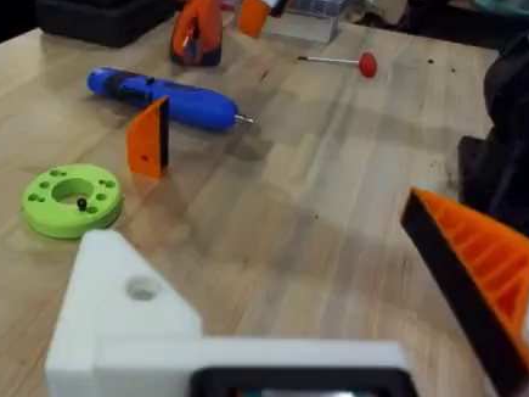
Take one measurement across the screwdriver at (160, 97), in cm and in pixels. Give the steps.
Real span: about 22.1 cm
Edges: (87, 79), (253, 121)
Span in pixels = sqrt((253 - 87)^2 + (121 - 79)^2) = 171 px
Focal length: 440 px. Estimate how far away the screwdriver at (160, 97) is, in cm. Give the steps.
Depth = focal length * real span / span in pixels = 440 * 22.1 / 171 = 56.9 cm
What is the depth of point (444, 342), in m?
0.326
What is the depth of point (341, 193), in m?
0.461
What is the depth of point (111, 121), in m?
0.551
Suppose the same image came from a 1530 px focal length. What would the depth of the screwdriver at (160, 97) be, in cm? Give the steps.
Depth = focal length * real span / span in pixels = 1530 * 22.1 / 171 = 197.7 cm
